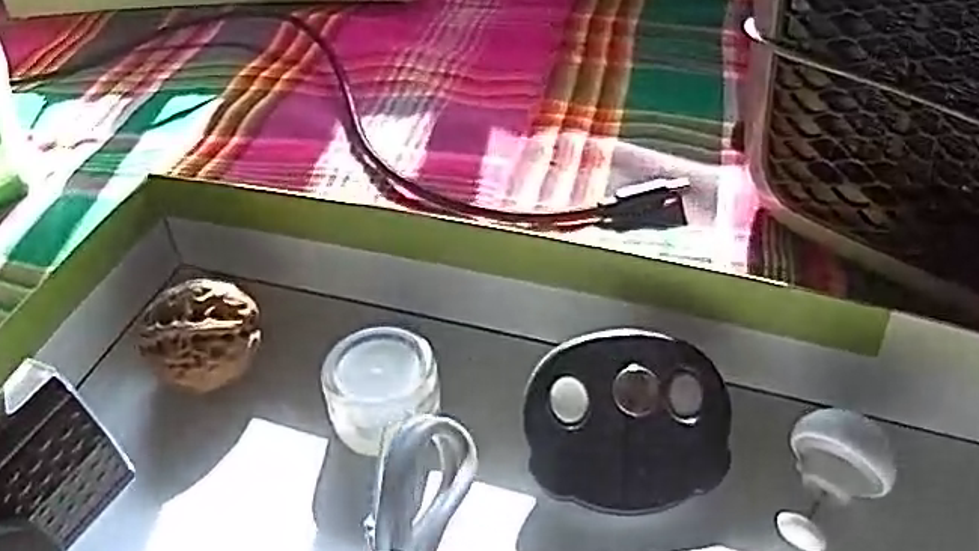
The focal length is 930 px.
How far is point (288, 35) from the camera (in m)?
0.39
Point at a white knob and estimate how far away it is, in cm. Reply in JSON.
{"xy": [844, 452], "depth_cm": 17.8}
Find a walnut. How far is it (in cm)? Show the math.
Pixel: (199, 330)
Edge pixels: (145, 313), (253, 354)
Size in pixels = √((253 − 145)² + (354 − 313)²) = 116 px
Actual size ≈ 3.0 cm
Depth = focal length × actual size ÷ size in pixels = 930 × 3.0 ÷ 116 = 24.1 cm
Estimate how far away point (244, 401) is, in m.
0.24
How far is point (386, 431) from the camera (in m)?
0.21
